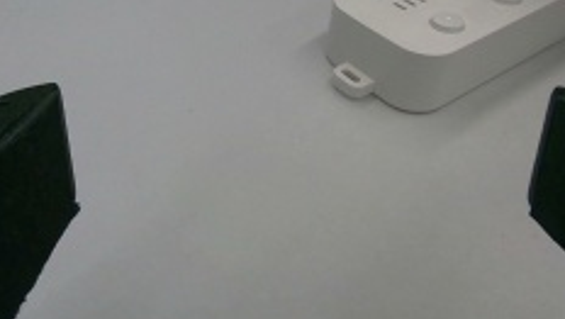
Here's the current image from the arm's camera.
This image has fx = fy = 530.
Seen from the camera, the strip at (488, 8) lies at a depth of 24.6 centimeters.
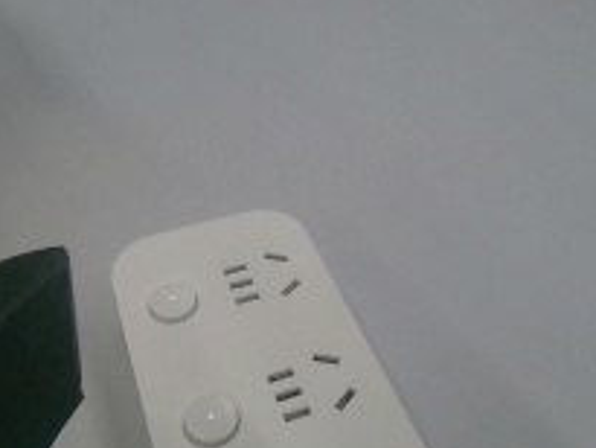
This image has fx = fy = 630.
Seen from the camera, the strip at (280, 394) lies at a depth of 17.6 centimeters.
